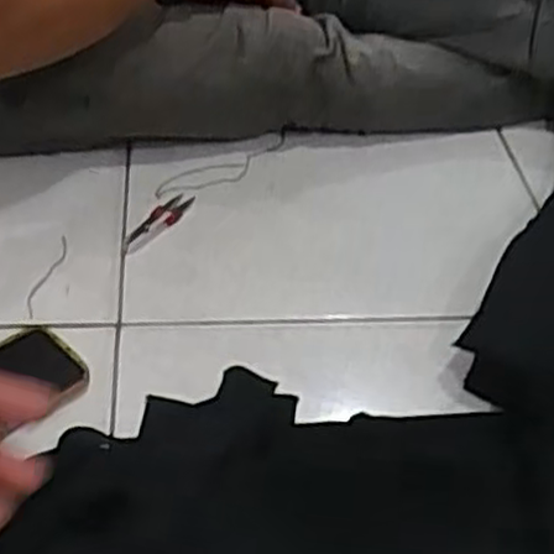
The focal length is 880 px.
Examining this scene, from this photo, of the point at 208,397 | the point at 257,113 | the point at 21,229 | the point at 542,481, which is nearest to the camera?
the point at 542,481

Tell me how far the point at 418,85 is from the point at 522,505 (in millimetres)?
461

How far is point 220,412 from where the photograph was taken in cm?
65.5

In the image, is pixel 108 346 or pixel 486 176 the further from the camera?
pixel 486 176

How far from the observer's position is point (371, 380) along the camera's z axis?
0.686 m

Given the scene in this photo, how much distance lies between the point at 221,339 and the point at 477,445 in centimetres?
21.7

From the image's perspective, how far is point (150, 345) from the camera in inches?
28.02

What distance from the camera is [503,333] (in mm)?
666

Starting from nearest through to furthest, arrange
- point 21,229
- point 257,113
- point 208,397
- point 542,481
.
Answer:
1. point 542,481
2. point 208,397
3. point 21,229
4. point 257,113

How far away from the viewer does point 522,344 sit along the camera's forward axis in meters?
0.663

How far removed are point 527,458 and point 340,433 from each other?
0.125 m

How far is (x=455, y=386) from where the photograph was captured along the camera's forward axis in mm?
690

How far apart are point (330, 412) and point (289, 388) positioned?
40 millimetres

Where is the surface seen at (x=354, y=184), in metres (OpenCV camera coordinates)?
(0.073, -0.088, 0.881)

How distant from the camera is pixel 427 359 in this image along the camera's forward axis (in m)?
0.705

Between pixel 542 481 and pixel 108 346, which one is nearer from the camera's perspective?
pixel 542 481

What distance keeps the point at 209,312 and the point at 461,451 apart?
242 millimetres

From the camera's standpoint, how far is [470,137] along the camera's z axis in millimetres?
957

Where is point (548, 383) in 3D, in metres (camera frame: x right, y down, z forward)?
(0.192, 0.078, 0.656)

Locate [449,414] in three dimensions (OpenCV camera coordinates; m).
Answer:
(0.126, 0.104, 0.671)

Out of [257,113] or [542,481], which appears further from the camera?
[257,113]

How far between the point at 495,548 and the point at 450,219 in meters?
0.348

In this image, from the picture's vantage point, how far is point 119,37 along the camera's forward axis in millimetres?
873
